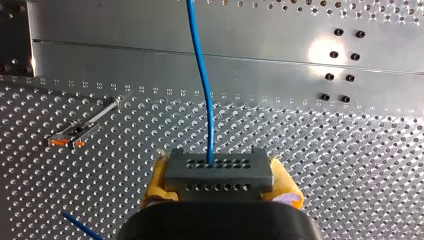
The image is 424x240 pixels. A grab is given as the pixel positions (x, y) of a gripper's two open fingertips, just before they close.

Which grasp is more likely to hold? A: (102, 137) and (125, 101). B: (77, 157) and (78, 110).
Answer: B

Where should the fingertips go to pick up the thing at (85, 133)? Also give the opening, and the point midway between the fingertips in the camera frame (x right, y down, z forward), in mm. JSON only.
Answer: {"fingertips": [[75, 120], [76, 147]], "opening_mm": 31, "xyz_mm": [-145, 6, 319]}

